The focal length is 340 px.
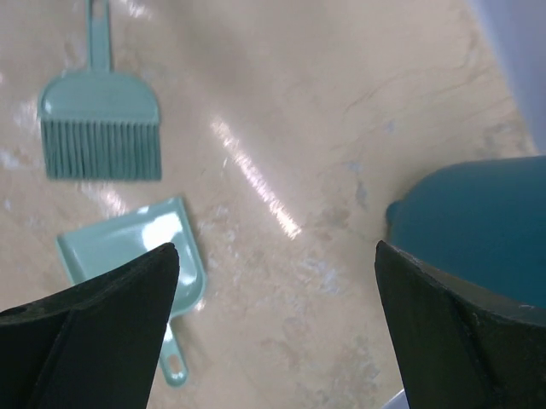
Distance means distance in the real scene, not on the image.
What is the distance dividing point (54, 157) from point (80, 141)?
3.3cm

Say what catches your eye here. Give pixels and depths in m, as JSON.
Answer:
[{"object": "teal hand brush", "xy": [100, 123], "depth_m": 0.363}, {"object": "teal dustpan", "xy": [136, 247], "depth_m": 0.391}, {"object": "teal bucket", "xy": [478, 230], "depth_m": 0.283}]

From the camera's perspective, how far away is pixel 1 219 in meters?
0.357

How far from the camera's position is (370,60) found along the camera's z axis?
0.416 metres

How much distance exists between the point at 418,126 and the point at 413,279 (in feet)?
1.265

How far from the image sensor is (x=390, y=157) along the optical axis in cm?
43.9

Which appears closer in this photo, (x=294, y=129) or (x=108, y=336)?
(x=108, y=336)

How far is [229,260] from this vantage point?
41.6 cm

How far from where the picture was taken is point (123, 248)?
15.26 inches

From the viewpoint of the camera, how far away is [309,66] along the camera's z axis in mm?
401

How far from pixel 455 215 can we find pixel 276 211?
198mm

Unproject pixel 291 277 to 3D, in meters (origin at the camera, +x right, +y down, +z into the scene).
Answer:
(0.015, 0.088, 0.435)

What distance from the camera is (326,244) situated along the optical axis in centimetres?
43.8

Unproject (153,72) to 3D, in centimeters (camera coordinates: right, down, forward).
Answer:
(-14.0, -15.1, 36.7)

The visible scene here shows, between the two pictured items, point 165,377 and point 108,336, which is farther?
point 165,377

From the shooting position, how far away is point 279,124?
0.404m

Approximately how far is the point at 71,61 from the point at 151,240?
20.9cm

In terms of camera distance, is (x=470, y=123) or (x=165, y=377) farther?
(x=470, y=123)
